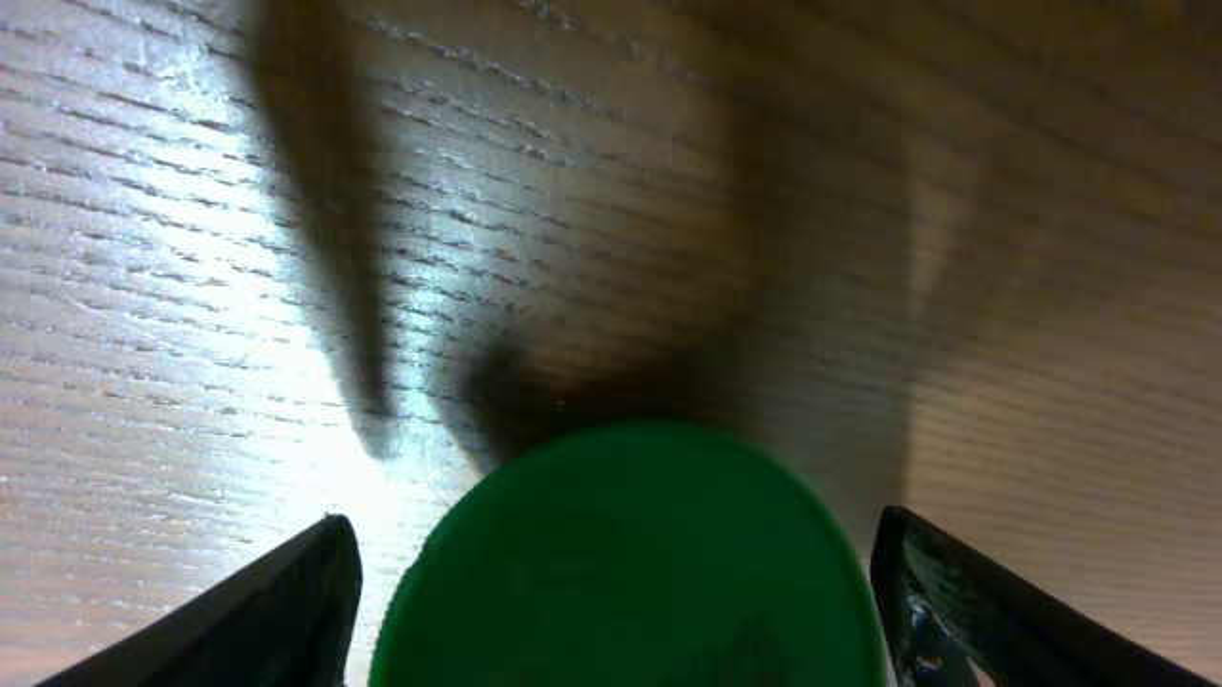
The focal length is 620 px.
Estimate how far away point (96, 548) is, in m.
0.110
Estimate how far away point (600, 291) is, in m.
0.087
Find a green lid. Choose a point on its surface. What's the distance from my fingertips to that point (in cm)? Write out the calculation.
Where the fingertips would meet: at (604, 568), depth ≈ 9.5 cm
Green lid: at (638, 562), depth ≈ 8.1 cm
Ahead = object depth − fingertip depth = 8.1 − 9.5 = -1.4 cm
Right of the fingertips ≈ 0.5 cm
Down from the fingertips ≈ -0.6 cm
Straight-line distance = √(ahead² + right² + down²) = √((-1.4)² + 0.5² + (-0.6)²) = 1.6 cm
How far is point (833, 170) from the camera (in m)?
0.080
